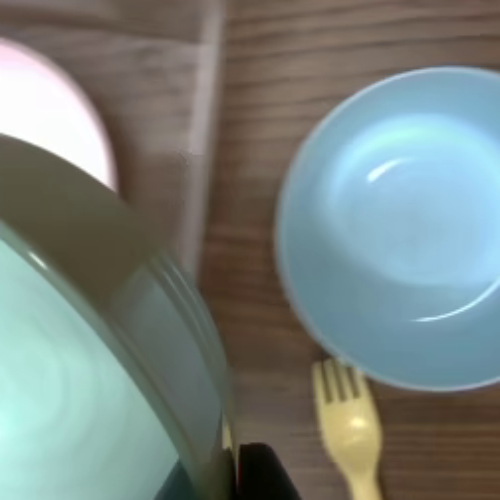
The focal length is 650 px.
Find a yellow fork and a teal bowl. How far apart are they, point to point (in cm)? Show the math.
Yellow fork: pixel (342, 395), depth ~ 29.0 cm
Teal bowl: pixel (445, 225), depth ~ 27.7 cm
Difference across the image ~ 8.7 cm
Depth difference = 29.0 - 27.7 = 1.3 cm
Total distance = sqrt(difference across the image**2 + depth difference**2) = sqrt(8.7**2 + 1.3**2) = 8.8 cm
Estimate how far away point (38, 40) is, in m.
0.293
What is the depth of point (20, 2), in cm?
29.2
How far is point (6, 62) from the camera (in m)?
0.251
